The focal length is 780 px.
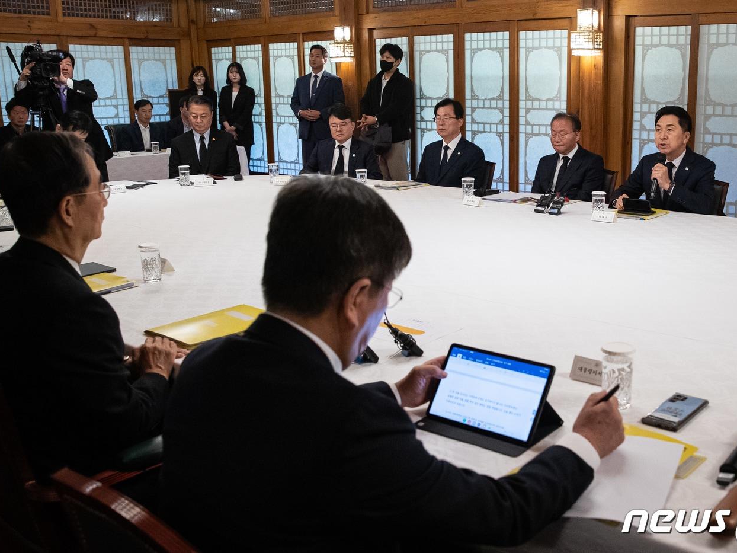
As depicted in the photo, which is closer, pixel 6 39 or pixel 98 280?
pixel 98 280

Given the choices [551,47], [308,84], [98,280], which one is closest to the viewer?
[98,280]

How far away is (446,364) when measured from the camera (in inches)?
65.0

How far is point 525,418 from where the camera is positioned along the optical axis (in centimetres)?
153

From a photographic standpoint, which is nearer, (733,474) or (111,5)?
(733,474)

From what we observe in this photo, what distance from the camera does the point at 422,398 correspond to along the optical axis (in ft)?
5.46

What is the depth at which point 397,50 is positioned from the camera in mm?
7614

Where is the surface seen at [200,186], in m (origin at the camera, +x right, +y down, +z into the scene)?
(-1.20, -0.64, 5.61)

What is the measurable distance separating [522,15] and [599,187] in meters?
2.80

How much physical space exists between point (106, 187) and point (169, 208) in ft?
8.08

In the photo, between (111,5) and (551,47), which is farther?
(111,5)

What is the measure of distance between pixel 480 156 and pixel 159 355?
3.88m

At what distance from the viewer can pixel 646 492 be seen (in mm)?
1323

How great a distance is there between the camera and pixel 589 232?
3647 millimetres

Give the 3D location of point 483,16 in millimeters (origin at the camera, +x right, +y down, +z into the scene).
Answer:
(1073, -2433, 7297)

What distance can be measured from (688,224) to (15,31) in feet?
25.7

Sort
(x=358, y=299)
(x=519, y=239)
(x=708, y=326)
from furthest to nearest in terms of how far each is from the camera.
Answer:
1. (x=519, y=239)
2. (x=708, y=326)
3. (x=358, y=299)

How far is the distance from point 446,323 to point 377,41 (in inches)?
254

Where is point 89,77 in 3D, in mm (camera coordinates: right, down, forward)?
(-3339, -2385, 9419)

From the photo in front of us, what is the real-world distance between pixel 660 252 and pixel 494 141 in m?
4.63

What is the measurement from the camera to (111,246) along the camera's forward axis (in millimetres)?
3581

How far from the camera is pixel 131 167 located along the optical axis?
748 cm

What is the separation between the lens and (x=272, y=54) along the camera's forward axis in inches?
366
